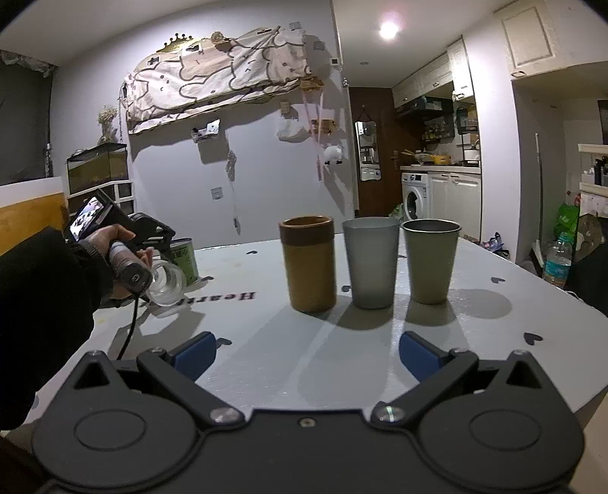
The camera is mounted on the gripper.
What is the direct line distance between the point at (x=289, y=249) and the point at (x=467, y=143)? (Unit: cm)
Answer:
Approximately 272.4 cm.
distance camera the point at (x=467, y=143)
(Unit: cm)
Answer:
Approximately 226.0 cm.
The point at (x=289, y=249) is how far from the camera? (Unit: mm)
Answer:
Approximately 344 mm.
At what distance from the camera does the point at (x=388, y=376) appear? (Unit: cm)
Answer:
Approximately 23.3 cm.
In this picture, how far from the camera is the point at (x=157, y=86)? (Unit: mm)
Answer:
Approximately 1021 mm.
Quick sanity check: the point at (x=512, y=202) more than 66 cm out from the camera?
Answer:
Yes.
